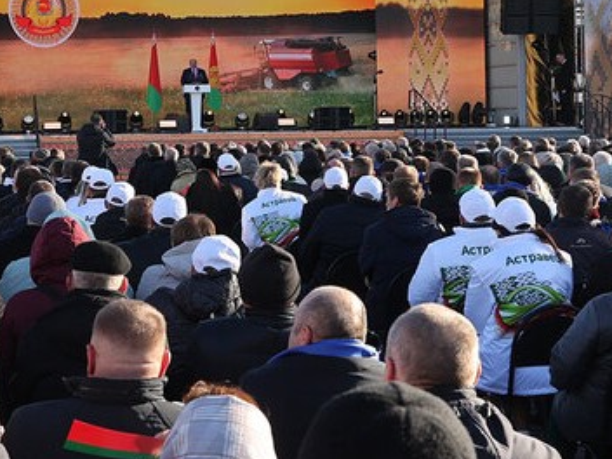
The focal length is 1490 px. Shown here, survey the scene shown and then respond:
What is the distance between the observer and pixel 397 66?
29.0 metres

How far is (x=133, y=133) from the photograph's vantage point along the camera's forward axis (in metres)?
26.0

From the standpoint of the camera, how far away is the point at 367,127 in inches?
1112

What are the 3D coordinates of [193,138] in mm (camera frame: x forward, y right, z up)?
(24571, -1856, 1511)

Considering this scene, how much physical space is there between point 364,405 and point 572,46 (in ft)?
80.7

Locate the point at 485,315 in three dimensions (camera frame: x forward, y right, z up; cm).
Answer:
(707, 84, -40)

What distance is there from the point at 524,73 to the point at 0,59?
9.76 metres

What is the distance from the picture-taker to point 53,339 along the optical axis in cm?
577

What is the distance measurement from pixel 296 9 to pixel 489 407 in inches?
1012

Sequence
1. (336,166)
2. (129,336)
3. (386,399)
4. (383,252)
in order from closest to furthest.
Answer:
(386,399)
(129,336)
(383,252)
(336,166)

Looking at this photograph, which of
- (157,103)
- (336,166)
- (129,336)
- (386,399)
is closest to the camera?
(386,399)

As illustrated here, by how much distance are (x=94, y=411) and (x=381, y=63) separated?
25.5 m

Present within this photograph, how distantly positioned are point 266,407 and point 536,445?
2.87ft

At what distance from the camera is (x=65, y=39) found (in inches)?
1110

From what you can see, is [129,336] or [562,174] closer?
[129,336]

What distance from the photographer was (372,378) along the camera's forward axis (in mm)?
4434

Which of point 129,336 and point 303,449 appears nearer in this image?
point 303,449

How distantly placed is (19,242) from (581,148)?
8.62 metres

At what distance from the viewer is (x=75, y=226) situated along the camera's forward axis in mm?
6698

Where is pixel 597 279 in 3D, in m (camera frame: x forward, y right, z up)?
(7.73, 1.48, -0.25)

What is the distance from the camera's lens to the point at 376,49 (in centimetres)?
2909

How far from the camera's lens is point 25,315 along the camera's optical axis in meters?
6.50
